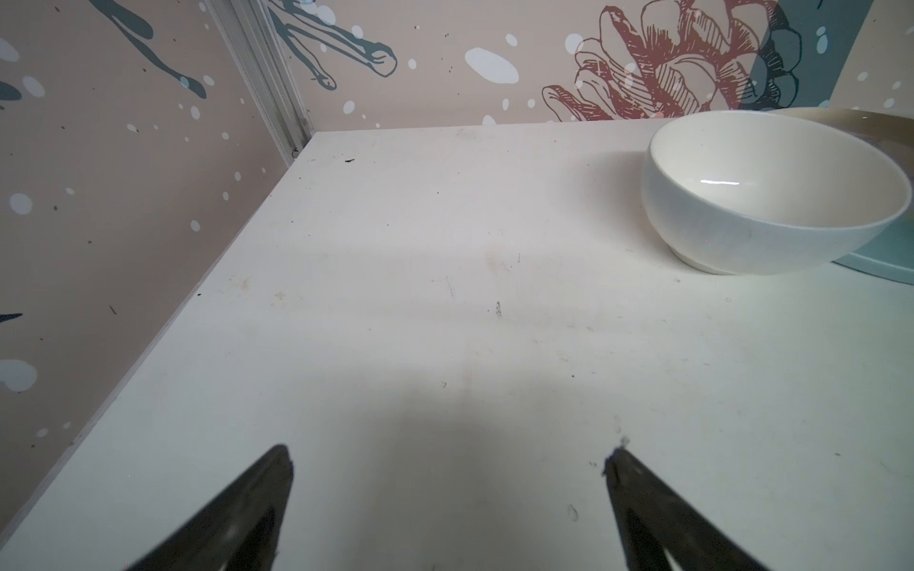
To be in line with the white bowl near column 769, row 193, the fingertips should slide 8 in to the right.
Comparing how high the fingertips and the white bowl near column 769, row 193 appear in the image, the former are lower.
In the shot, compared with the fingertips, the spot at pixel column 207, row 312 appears higher.
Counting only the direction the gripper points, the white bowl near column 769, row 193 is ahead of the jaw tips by 6 in.
